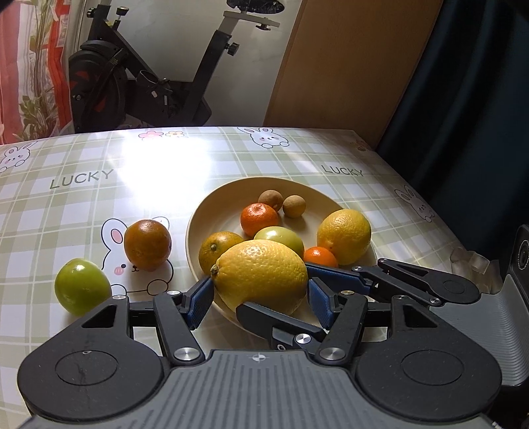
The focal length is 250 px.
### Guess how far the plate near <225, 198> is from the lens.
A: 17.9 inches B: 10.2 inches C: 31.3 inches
B: 10.2 inches

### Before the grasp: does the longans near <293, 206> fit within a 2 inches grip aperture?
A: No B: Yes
B: Yes

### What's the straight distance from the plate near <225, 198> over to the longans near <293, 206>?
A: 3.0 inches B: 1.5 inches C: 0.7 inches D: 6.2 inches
A: 3.0 inches

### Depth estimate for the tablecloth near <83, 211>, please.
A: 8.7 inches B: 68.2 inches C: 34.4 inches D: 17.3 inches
A: 8.7 inches

